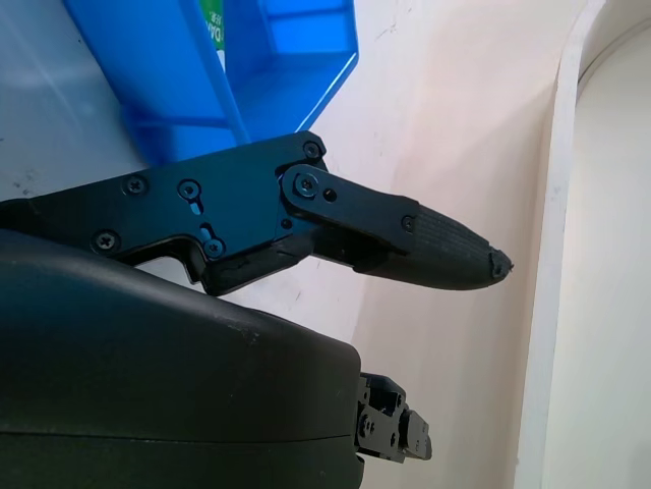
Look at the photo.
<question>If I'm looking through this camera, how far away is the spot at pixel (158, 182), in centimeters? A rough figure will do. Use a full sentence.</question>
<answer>Seen from the camera, the spot at pixel (158, 182) lies at a depth of 8cm.</answer>
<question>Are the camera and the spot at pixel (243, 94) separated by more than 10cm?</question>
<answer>yes</answer>
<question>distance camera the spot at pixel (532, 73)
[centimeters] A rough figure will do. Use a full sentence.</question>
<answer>From the viewpoint of this photo, the spot at pixel (532, 73) is 70cm away.</answer>
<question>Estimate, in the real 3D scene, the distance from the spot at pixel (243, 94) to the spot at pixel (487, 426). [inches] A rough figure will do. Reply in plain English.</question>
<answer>Straight-line distance, the spot at pixel (243, 94) to the spot at pixel (487, 426): 22in.</answer>
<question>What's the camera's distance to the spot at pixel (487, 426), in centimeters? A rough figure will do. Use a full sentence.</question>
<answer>Along the camera's viewing axis, the spot at pixel (487, 426) is 59cm out.</answer>
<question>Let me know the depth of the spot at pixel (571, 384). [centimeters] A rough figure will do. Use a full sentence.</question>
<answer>Looking through the camera, the spot at pixel (571, 384) is about 55cm away.</answer>
